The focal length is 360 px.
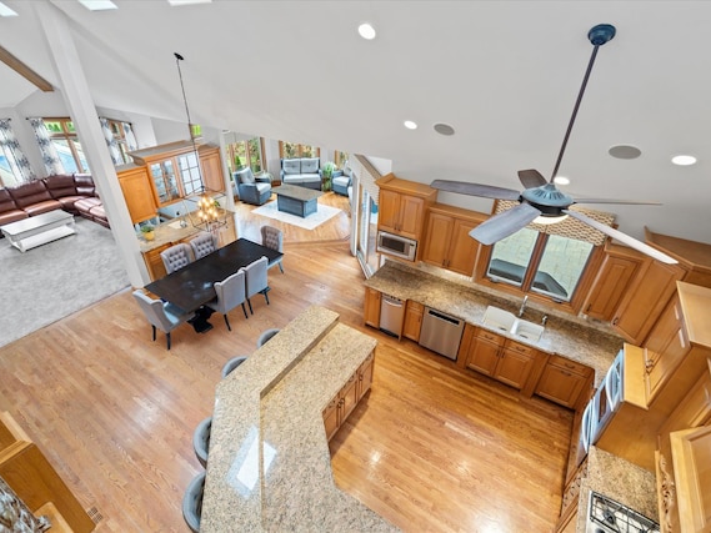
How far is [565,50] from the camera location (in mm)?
2228

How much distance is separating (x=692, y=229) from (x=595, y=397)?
1940 millimetres

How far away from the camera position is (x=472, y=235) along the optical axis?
7.42 ft

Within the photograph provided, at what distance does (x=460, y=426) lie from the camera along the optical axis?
4634 mm

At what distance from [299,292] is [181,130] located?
514cm

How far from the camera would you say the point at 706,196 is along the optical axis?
316 centimetres

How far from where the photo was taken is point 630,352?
365 cm

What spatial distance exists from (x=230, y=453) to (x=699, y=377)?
12.1 ft

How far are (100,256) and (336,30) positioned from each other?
25.2ft

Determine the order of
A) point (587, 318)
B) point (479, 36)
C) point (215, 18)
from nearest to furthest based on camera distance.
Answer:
point (479, 36) → point (215, 18) → point (587, 318)

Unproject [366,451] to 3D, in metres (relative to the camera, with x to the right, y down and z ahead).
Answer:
(0.13, 2.19, 4.28)

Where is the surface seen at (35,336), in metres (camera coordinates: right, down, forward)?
(-5.19, 1.13, 5.62)

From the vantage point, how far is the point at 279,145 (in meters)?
12.1

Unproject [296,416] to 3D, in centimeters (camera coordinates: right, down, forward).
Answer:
(-58, 146, 350)

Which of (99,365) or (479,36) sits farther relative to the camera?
(99,365)

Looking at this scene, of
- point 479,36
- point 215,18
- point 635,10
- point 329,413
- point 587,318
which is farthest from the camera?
point 587,318

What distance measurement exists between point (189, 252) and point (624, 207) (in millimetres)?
6648

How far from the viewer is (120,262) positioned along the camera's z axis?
300 inches

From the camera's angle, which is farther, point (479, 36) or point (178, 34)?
point (178, 34)

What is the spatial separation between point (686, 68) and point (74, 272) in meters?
9.36

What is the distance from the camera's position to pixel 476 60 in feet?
8.44

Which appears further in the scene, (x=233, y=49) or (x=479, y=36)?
(x=233, y=49)

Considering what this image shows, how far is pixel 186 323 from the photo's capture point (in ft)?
20.0
